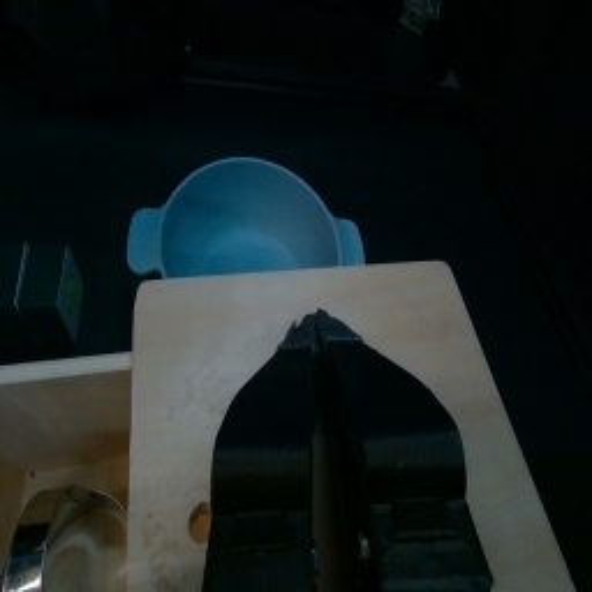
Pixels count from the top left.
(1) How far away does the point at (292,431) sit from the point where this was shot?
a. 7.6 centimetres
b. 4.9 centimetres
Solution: a
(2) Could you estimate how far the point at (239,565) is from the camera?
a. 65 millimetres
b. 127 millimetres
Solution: a
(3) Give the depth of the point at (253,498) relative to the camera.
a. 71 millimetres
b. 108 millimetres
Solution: a
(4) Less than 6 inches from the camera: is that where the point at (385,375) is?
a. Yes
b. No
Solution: a
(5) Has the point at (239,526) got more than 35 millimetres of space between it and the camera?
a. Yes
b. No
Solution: a
